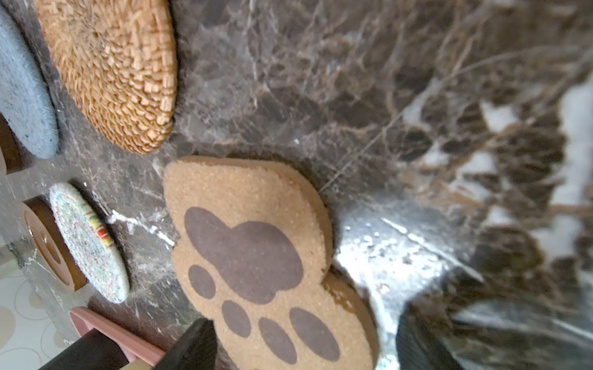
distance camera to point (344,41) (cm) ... 7.2
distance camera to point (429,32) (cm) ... 6.1
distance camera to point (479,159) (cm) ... 6.5
